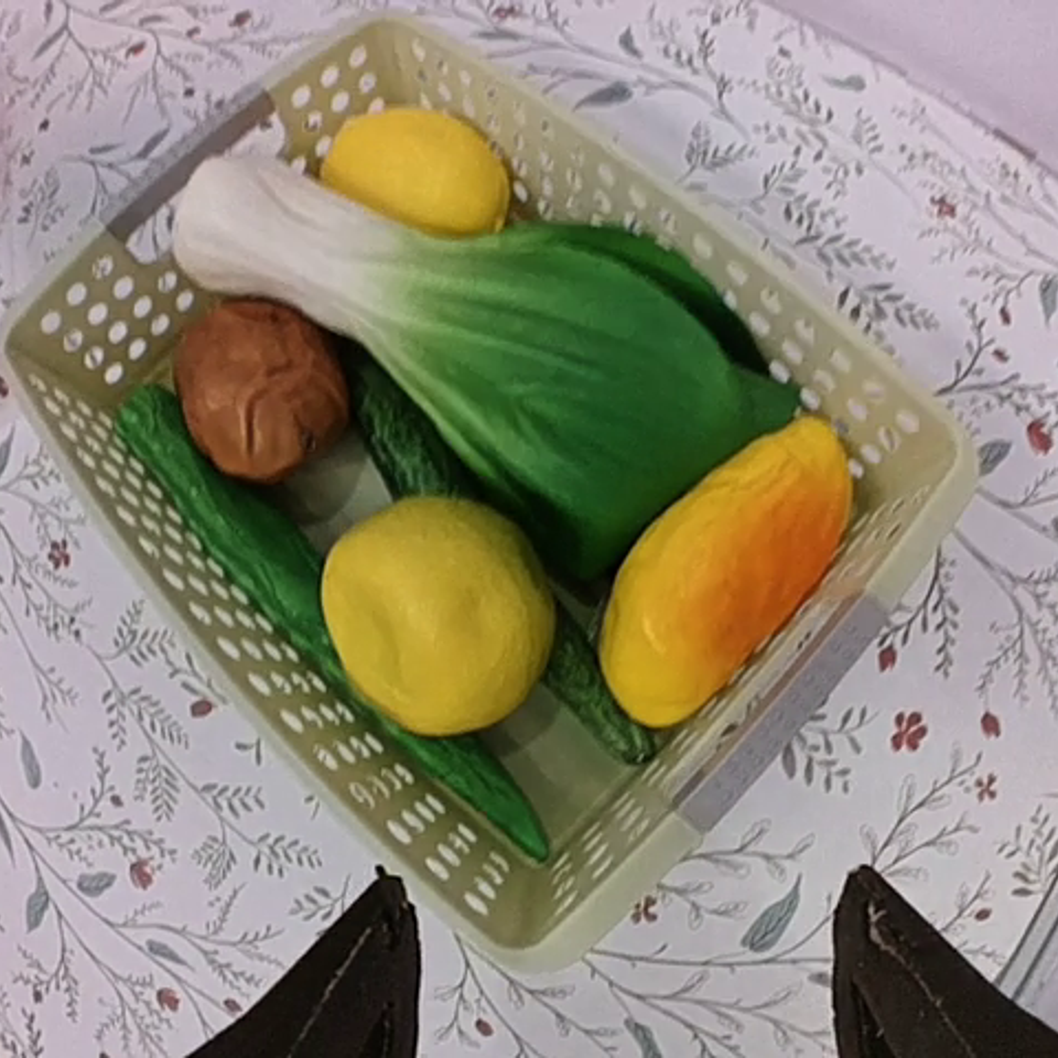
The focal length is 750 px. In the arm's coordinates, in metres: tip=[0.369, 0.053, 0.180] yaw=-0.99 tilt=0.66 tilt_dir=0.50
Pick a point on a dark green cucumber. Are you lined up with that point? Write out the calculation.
Dark green cucumber: at (261, 549)
Where the gripper would land if lowered vertically: (593, 773)
Offset right in the image ≈ -0.118 m
Offset up in the image ≈ 0.077 m
Image right, in the arm's axes = (cos(yaw), sin(yaw)) = (cos(-0.99), sin(-0.99)) = (0.549, -0.836)
Image up, in the arm's axes = (-sin(yaw), cos(yaw)) = (0.836, 0.549)
Move = offset right × image right + offset up × image up = -0.118 × (0.549, -0.836) + 0.077 × (0.836, 0.549) = (0.000, 0.141) m
New position = tip + move = (0.369, 0.053) + (0.000, 0.141) = (0.369, 0.194) m
Length of the move = √(0.000² + 0.141²) = 0.141 m
Lined up (within 0.02 m)? 0.141 ≥ 0.02, so no
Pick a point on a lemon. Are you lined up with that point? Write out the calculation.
Lemon: at (437, 594)
Where the gripper would land if lowered vertically: (593, 773)
Offset right in the image ≈ -0.043 m
Offset up in the image ≈ 0.055 m
Image right, in the arm's axes = (cos(yaw), sin(yaw)) = (cos(-0.99), sin(-0.99)) = (0.549, -0.836)
Image up, in the arm's axes = (-sin(yaw), cos(yaw)) = (0.836, 0.549)
Move = offset right × image right + offset up × image up = -0.043 × (0.549, -0.836) + 0.055 × (0.836, 0.549) = (0.022, 0.066) m
New position = tip + move = (0.369, 0.053) + (0.022, 0.066) = (0.391, 0.119) m
Length of the move = √(0.022² + 0.066²) = 0.070 m
Lined up (within 0.02 m)? 0.070 ≥ 0.02, so no
